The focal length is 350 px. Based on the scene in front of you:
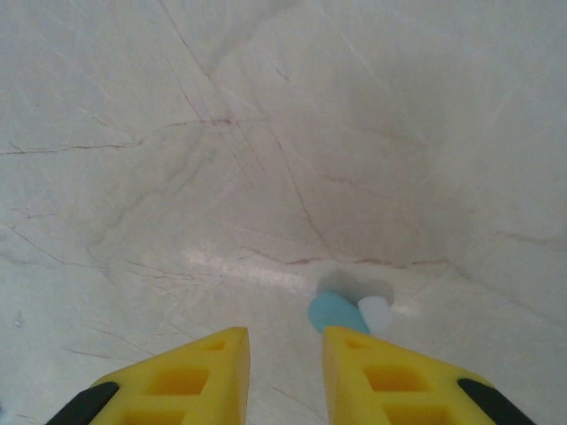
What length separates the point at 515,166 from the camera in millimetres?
95

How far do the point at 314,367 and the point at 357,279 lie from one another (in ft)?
0.137

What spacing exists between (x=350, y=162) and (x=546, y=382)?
9.3 cm

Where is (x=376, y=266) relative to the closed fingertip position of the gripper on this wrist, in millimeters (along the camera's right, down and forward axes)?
(30, -18, 22)

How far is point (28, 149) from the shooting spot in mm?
143

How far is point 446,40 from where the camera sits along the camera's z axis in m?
0.091

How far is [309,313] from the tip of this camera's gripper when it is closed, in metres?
0.028

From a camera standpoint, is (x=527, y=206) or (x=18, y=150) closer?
(x=527, y=206)

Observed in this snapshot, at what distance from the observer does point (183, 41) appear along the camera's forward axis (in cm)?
11.1

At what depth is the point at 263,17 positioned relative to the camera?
102mm

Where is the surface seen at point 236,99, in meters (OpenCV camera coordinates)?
(-0.014, -0.037, 0.112)

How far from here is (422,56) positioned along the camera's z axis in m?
0.094

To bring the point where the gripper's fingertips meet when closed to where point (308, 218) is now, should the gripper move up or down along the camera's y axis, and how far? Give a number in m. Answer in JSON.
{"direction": "up", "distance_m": 0.034}

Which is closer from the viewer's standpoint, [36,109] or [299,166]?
[299,166]

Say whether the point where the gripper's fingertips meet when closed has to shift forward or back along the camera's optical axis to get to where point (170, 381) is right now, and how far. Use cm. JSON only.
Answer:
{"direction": "back", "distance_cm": 2.2}

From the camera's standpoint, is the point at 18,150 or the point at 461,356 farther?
the point at 18,150

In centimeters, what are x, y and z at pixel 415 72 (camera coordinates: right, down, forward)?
(3.8, -3.9, 9.5)

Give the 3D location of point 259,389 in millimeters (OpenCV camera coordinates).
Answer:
(-8, 73, 145)

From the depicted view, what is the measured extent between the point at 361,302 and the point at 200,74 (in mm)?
93

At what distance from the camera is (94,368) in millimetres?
173

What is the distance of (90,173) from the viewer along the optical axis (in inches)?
5.42

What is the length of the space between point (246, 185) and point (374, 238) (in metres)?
0.046

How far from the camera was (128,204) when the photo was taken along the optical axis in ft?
0.448

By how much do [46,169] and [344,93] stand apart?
0.125 meters

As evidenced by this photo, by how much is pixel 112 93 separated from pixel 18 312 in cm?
13.1
